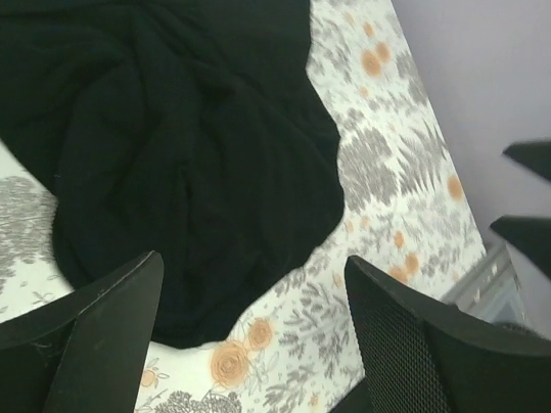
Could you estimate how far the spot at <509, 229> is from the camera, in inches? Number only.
9.8

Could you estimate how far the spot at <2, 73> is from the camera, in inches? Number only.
10.6

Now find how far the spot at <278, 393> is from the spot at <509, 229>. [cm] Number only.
25.9

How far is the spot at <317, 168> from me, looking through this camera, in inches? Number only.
16.8

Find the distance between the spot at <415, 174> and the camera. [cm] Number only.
59.2

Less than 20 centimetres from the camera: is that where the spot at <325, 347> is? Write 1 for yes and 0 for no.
0

